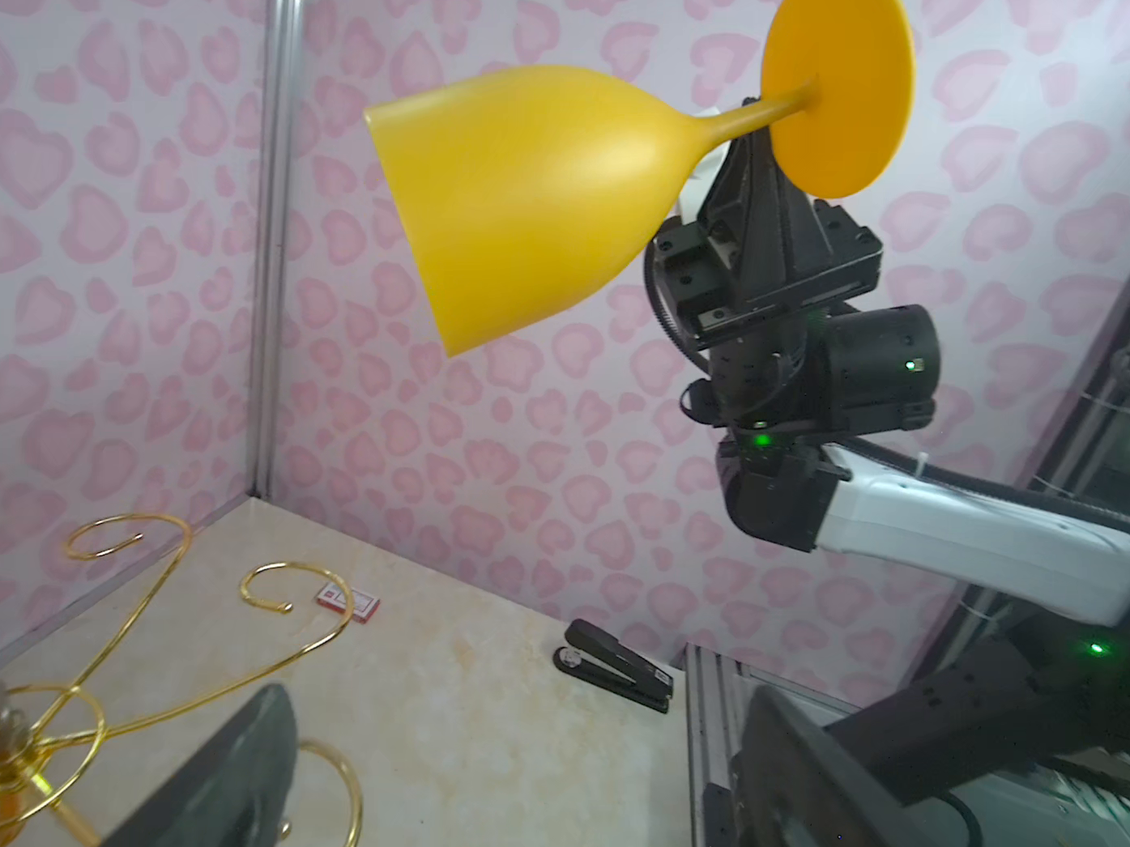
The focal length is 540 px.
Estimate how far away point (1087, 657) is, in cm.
33.3
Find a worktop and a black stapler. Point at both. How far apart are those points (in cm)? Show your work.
Worktop: pixel (471, 719), depth: about 61.0 cm
Black stapler: pixel (616, 670), depth: about 68.3 cm
Offset across the image: about 17.8 cm
Depth offset = 68.3 - 61.0 = 7.3 cm
Total distance = sqrt(offset across the image^2 + depth offset^2) = sqrt(17.8^2 + 7.3^2) = 19.2 cm
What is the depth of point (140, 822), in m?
0.065
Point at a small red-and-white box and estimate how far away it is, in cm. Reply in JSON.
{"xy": [363, 604], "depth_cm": 71.4}
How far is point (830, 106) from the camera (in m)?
0.196
